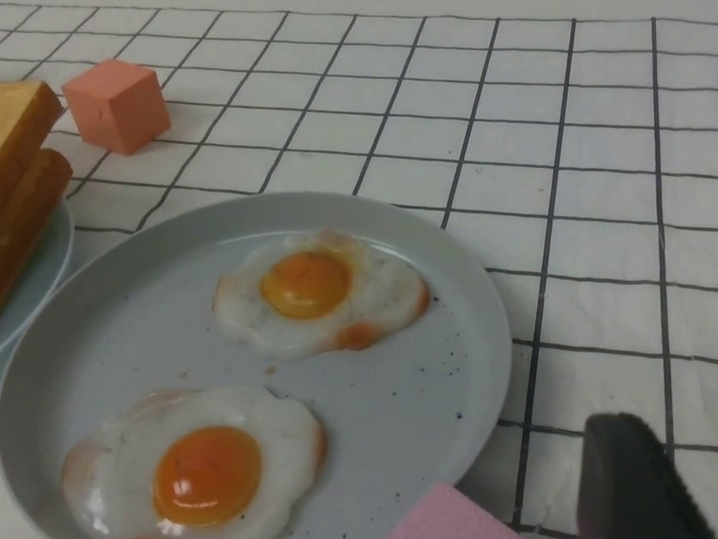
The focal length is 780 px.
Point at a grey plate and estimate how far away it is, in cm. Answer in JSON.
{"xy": [124, 339], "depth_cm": 31.8}
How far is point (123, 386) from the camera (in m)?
0.30
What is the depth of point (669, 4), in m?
0.50
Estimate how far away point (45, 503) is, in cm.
25.6
